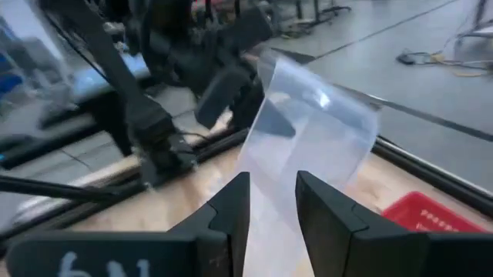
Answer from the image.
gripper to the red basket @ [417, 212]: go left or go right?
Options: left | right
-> right
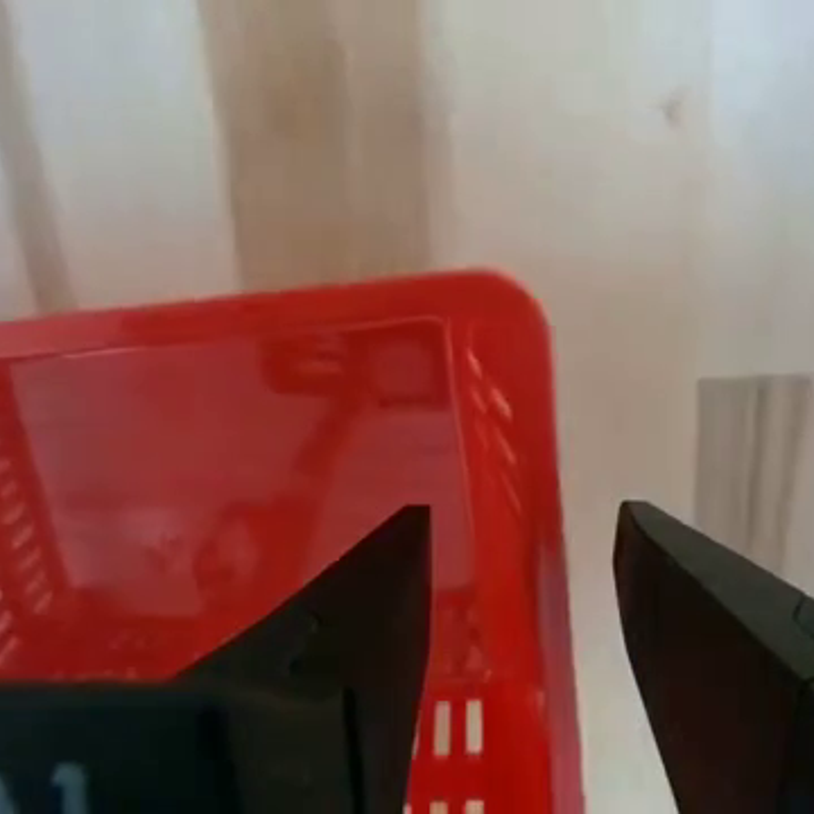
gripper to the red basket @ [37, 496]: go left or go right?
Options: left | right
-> left
